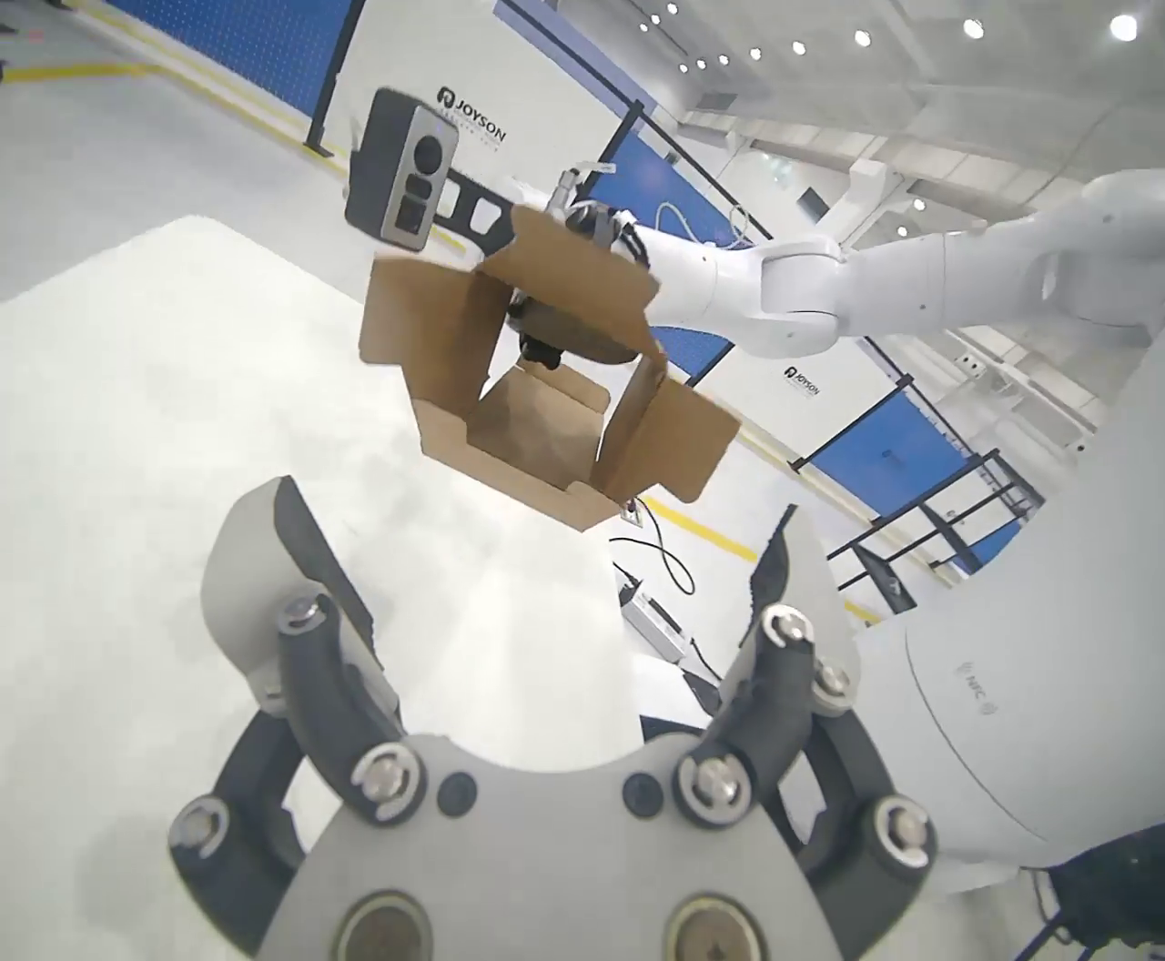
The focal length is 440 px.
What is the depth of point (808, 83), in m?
4.531
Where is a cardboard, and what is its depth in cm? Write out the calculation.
Location: (434, 311)
Edges: (372, 272), (719, 462)
Size in the image = √((719 - 372)² + (462 - 272)²) = 396 px
True size ≈ 12.8 cm
Depth = focal length · true size / size in the image = 440 · 12.8 / 396 = 14.2 cm
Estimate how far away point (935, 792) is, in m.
0.303
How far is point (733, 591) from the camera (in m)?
1.937
